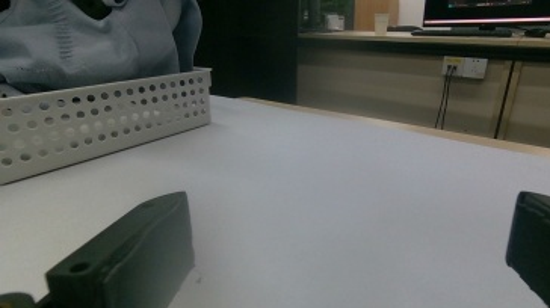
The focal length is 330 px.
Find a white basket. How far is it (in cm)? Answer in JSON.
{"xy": [67, 126], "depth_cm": 35.8}
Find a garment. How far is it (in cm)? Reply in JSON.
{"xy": [65, 49], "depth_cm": 38.2}
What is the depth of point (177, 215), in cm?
8.0
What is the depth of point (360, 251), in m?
0.238
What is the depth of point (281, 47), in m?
1.319
